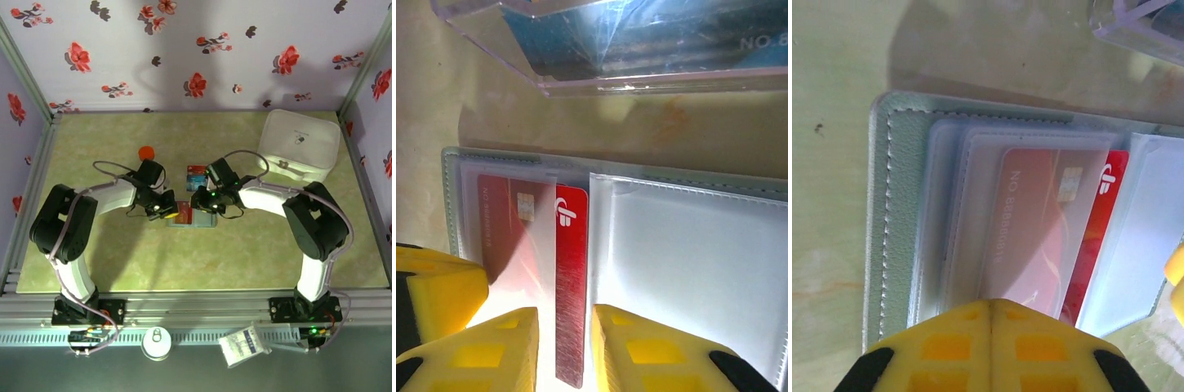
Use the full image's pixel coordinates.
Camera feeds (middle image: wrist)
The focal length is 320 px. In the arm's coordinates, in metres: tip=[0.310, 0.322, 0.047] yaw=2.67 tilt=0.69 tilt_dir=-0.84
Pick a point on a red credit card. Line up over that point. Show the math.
Red credit card: at (571, 286)
Going straight down, the gripper lands at: (614, 282)
Offset right in the image ≈ -0.017 m
Offset up in the image ≈ -0.006 m
Image right, in the arm's axes = (cos(yaw), sin(yaw)) = (cos(2.67), sin(2.67)) = (-0.891, 0.454)
Image up, in the arm's axes = (-sin(yaw), cos(yaw)) = (-0.454, -0.891)
Move = offset right × image right + offset up × image up = -0.017 × (-0.891, 0.454) + (-0.006) × (-0.454, -0.891) = (0.018, -0.002) m
Goal = tip + move = (0.310, 0.322) + (0.018, -0.002) = (0.328, 0.320) m
Distance to move = √(0.018² + (-0.002)²) = 0.018 m
Already lined up (within 0.02 m)? 0.018 < 0.02, so yes
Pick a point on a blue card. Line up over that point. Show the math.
Blue card: at (647, 33)
Going straight down, the gripper lands at: (614, 282)
Offset right in the image ≈ 0.018 m
Offset up in the image ≈ 0.077 m
Image right, in the arm's axes = (cos(yaw), sin(yaw)) = (cos(2.67), sin(2.67)) = (-0.891, 0.454)
Image up, in the arm's axes = (-sin(yaw), cos(yaw)) = (-0.454, -0.891)
Move = offset right × image right + offset up × image up = 0.018 × (-0.891, 0.454) + 0.077 × (-0.454, -0.891) = (-0.051, -0.060) m
Goal = tip + move = (0.310, 0.322) + (-0.051, -0.060) = (0.259, 0.262) m
Distance to move = √((-0.051)² + (-0.060)²) = 0.079 m
Already lined up (within 0.02 m)? 0.079 ≥ 0.02, so no
